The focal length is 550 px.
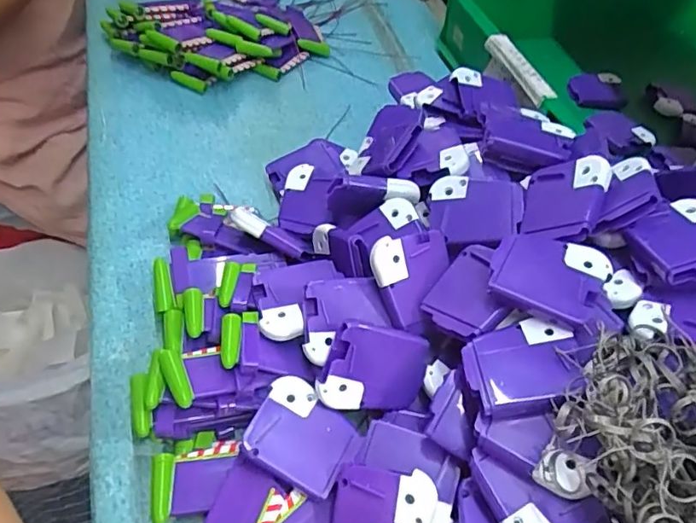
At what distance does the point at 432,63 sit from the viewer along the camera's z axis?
611 millimetres

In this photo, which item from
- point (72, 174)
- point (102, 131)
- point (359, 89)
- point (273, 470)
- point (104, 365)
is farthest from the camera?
point (72, 174)

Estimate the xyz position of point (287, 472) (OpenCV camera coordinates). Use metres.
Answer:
(-0.033, 0.116, 0.304)

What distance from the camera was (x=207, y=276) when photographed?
38.7 cm

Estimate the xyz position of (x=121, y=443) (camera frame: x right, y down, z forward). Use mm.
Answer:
(-137, 110, 340)

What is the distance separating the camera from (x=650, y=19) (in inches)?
26.45

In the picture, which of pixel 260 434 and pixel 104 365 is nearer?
pixel 260 434

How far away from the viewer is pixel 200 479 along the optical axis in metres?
0.317

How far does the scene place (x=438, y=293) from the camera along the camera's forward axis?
1.104 feet

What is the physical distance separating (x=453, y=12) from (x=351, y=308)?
0.393 metres

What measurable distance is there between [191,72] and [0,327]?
1.895ft

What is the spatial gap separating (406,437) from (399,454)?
0.035 feet

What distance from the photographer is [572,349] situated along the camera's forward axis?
0.287 meters

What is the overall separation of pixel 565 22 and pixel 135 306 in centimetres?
58.5

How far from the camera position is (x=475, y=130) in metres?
0.443

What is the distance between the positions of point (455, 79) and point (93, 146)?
0.329m

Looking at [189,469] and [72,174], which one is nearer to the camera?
[189,469]

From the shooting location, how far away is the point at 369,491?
292 mm

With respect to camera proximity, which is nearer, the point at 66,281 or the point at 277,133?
the point at 277,133

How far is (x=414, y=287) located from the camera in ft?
1.108

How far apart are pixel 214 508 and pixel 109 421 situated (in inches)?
3.64

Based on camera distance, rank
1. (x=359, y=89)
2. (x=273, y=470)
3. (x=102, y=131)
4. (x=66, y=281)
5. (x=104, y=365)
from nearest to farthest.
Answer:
1. (x=273, y=470)
2. (x=104, y=365)
3. (x=102, y=131)
4. (x=359, y=89)
5. (x=66, y=281)

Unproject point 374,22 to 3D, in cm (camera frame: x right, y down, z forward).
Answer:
(3.2, -28.0, 64.5)
